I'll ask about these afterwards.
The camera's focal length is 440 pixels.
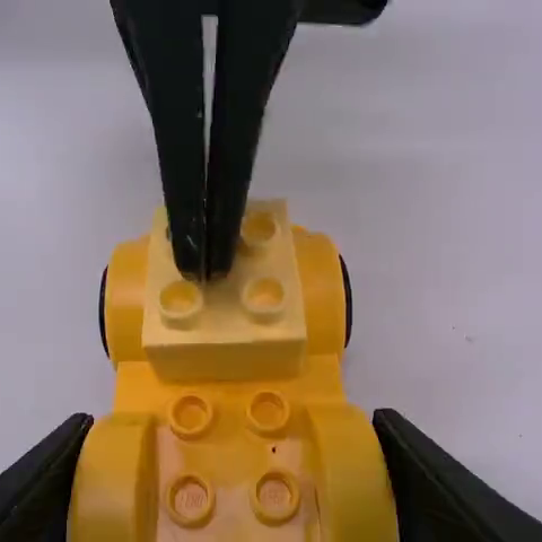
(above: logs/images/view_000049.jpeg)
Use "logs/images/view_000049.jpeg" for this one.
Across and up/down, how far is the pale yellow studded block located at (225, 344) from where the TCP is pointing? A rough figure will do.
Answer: Needs 0 cm to the left and 2 cm up to point at the pale yellow studded block located at (225, 344).
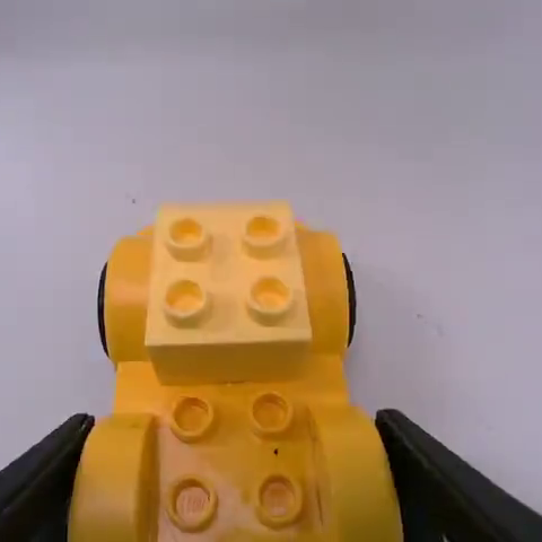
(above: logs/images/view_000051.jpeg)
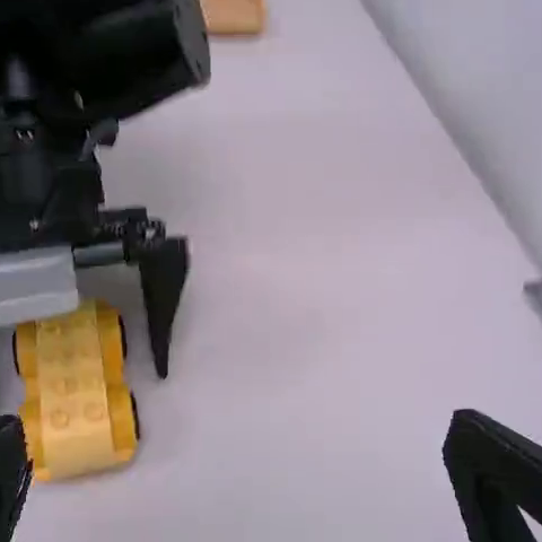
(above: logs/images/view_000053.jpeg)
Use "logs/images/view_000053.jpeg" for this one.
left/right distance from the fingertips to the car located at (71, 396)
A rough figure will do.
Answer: It's 8 cm to the left.
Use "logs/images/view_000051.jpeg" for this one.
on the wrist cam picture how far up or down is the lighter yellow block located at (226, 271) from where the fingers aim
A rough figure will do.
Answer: Target offset 4 cm up.
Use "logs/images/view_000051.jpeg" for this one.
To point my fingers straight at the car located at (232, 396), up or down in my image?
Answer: In the picture, up.
